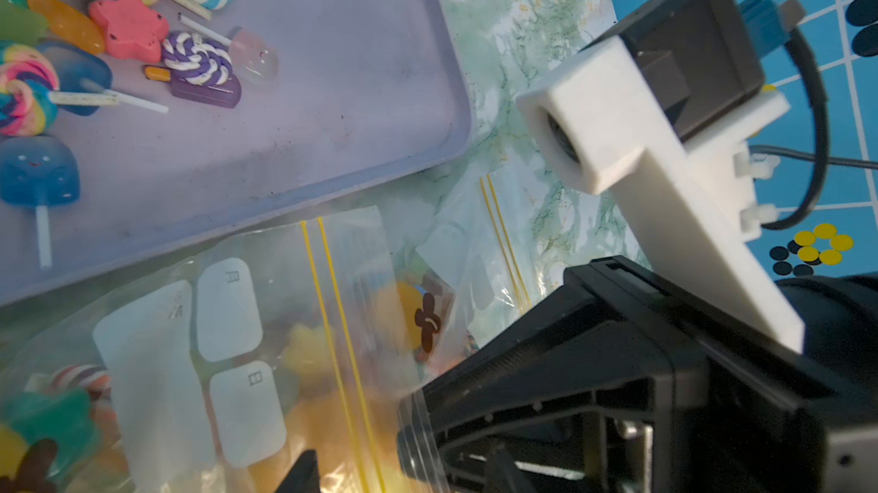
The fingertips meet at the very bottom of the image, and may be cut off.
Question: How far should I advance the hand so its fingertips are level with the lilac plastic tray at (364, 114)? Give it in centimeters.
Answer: I'd say 16.6 centimeters.

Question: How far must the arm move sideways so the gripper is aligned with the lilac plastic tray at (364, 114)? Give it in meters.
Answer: Estimate: 0.018 meters left.

